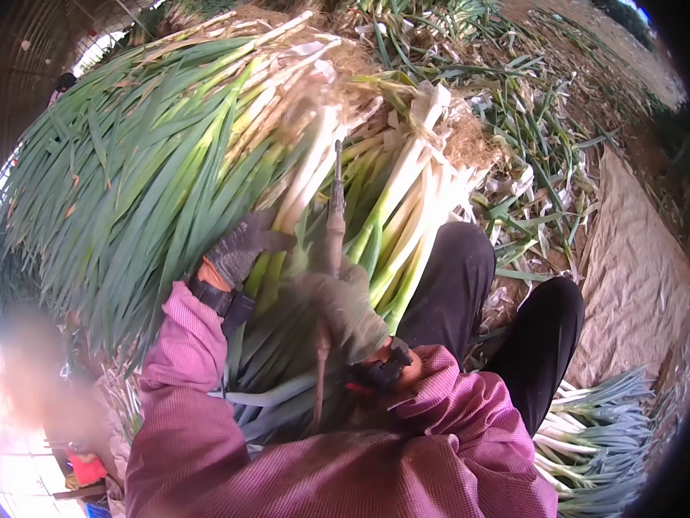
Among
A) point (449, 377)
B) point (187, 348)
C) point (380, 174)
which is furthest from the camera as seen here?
point (380, 174)

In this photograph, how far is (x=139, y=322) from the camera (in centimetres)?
43.3

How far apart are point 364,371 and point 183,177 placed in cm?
41.6

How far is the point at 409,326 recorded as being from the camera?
1.256ft

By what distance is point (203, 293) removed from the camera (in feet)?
1.008

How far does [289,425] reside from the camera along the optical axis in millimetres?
348

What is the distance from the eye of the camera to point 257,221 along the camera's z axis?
354mm

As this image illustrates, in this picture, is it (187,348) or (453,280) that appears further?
(453,280)

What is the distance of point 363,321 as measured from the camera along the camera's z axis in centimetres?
26.7

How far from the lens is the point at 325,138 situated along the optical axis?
0.371 metres

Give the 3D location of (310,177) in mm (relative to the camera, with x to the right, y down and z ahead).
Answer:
(-49, -121, 375)

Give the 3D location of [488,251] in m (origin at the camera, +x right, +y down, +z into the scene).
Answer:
(0.245, -0.012, 0.402)

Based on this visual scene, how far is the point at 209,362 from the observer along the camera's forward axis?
12.41 inches

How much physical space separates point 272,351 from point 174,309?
0.175m

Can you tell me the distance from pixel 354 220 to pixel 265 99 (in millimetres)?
307

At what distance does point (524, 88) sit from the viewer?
745mm

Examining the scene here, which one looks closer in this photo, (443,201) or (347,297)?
(347,297)

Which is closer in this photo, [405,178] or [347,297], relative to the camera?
[347,297]

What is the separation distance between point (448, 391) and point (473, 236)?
0.825ft

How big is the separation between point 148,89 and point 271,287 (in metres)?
0.440

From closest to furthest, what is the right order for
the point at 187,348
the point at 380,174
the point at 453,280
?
the point at 187,348
the point at 453,280
the point at 380,174

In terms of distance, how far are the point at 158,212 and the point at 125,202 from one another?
0.226 ft

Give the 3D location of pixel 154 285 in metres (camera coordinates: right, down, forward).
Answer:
(-0.391, 0.058, 0.441)
